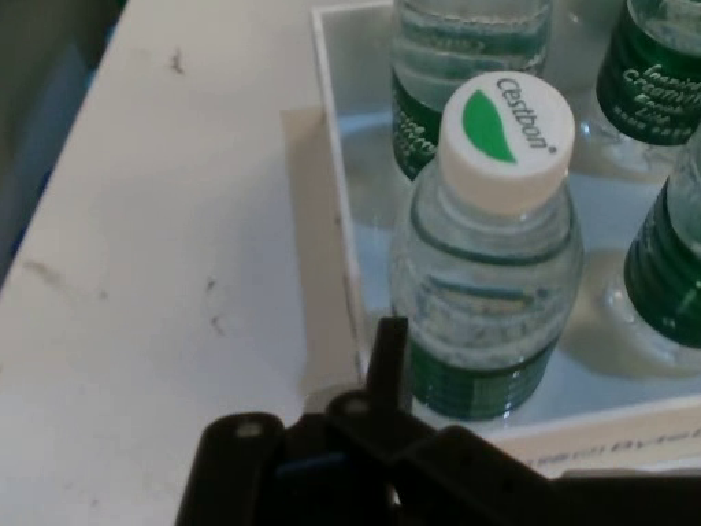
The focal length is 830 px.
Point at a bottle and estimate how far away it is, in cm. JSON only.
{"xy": [488, 255], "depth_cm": 21.8}
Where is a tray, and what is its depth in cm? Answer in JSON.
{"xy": [594, 389], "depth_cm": 35.8}
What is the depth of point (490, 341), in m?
0.25
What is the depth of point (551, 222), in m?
0.22
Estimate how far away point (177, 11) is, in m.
0.47
